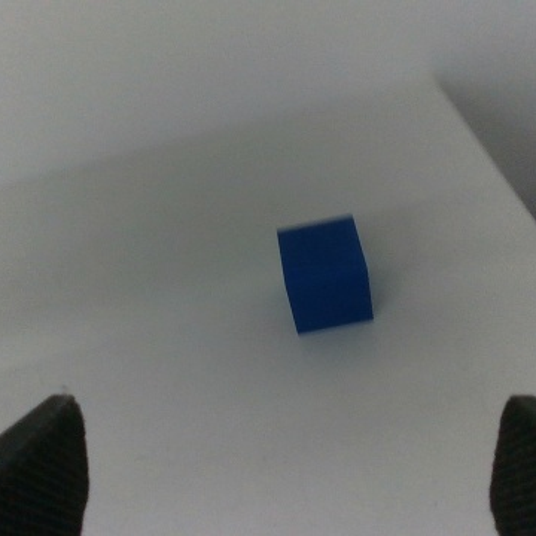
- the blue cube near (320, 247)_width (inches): 1.8
